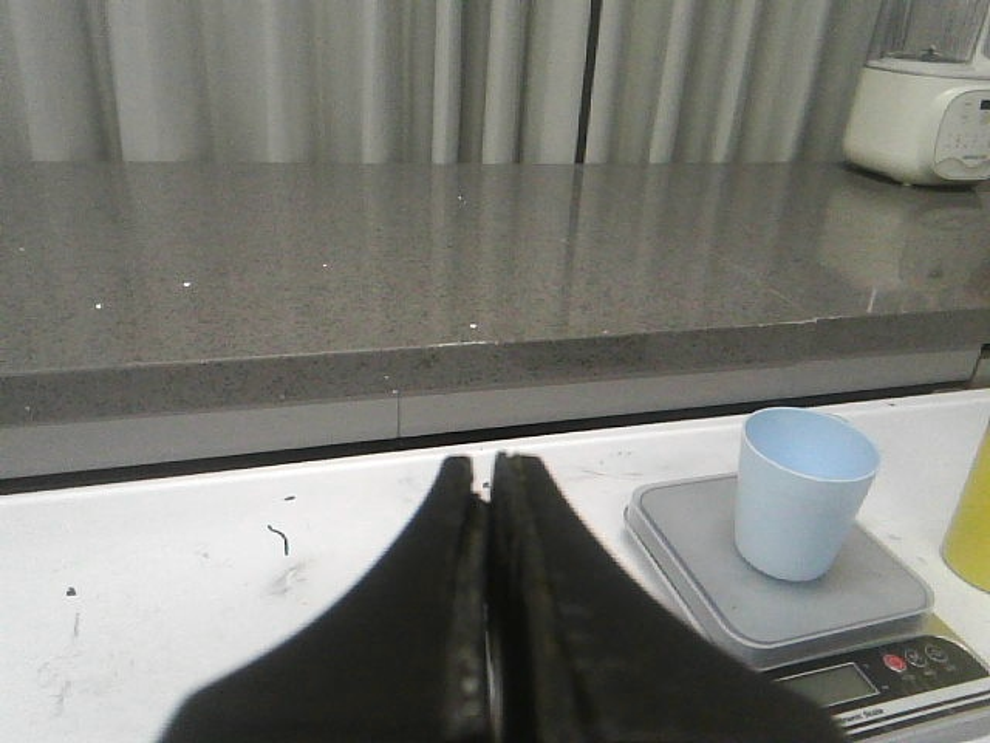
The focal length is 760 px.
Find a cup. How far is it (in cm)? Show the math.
Location: (795, 519)
Endpoints: (792, 579), (815, 412)
Size in the image = √((815 - 792)² + (579 - 412)²) = 169 px
True size ≈ 10.1 cm
Depth = focal length · true size / size in the image = 760 · 10.1 / 169 = 45.4 cm
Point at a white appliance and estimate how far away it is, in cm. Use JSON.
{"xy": [919, 116], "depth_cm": 114.9}
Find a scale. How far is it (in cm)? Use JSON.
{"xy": [854, 638], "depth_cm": 43.2}
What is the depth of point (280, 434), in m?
0.598
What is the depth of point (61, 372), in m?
0.527
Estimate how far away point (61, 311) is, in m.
0.614
